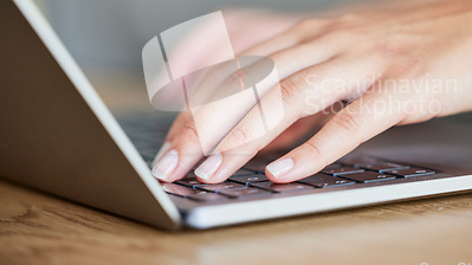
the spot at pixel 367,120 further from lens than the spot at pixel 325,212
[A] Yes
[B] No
A
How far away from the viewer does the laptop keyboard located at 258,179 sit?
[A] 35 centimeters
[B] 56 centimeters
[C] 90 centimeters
B
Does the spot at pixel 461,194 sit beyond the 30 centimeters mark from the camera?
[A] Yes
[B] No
A
